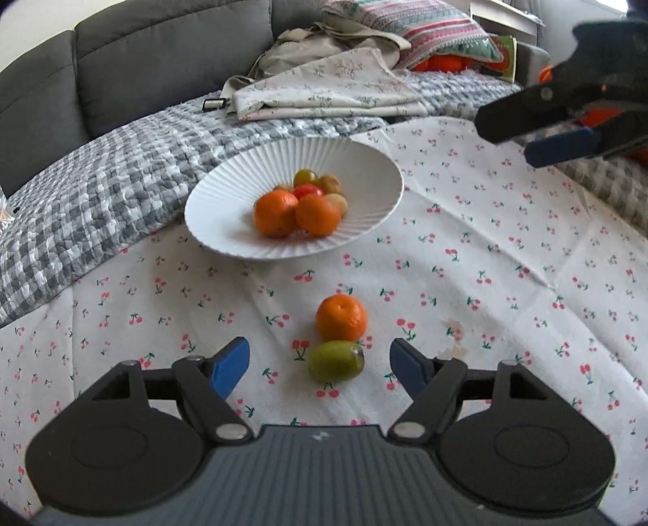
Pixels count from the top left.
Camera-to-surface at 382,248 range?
About 26.6 centimeters

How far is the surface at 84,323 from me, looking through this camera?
About 23.7 centimeters

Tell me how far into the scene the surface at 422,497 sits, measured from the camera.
About 4.0 centimeters

